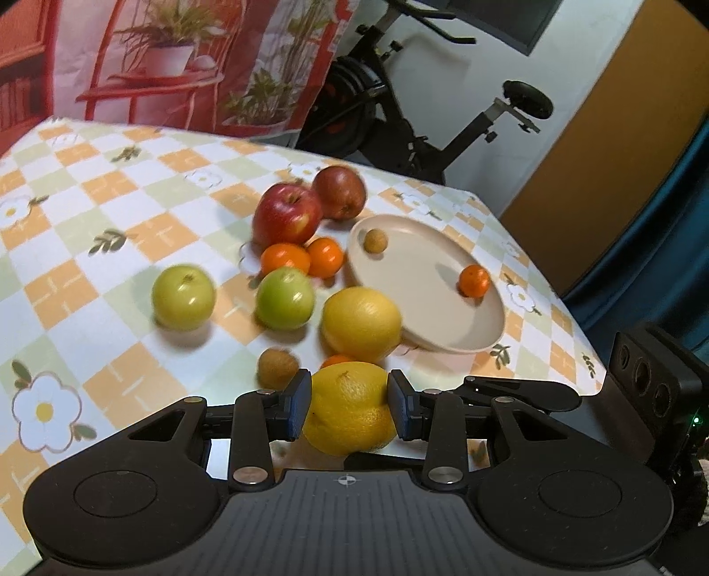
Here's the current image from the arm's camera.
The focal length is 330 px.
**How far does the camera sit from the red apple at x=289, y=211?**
27.4 centimeters

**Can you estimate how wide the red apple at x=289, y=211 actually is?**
6.2 centimeters

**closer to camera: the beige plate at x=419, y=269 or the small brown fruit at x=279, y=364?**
the small brown fruit

